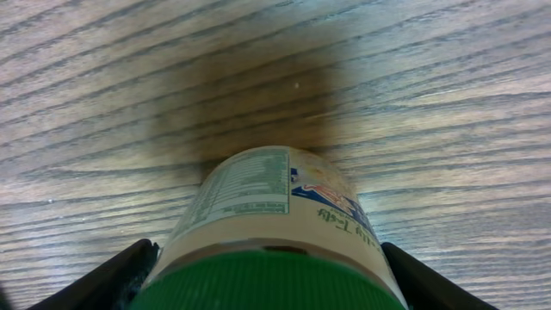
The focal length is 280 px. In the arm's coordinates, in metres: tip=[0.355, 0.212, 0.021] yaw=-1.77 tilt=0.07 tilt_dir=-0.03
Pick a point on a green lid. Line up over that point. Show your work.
Green lid: at (255, 280)
Going straight down, the gripper lands at: (273, 210)
Gap right in the image: about -0.003 m
Gap up in the image: about 0.023 m (measured in the arm's xy plane; from this camera angle, the point appears below the landing spot)
Image right, in the arm's axes = (cos(yaw), sin(yaw)) = (cos(-1.77), sin(-1.77)) = (-0.198, -0.980)
Image up, in the arm's axes = (-sin(yaw), cos(yaw)) = (0.980, -0.198)
Move = gap right * image right + gap up * image up = -0.003 * (-0.198, -0.980) + 0.023 * (0.980, -0.198) = (0.023, -0.002) m
Target = tip + move = (0.355, 0.212) + (0.023, -0.002) = (0.378, 0.210) m
Length of the move = sqrt(0.023^2 + (-0.002)^2) = 0.023 m
Lined up already (within 0.02 m)? 0.023 >= 0.02, so no
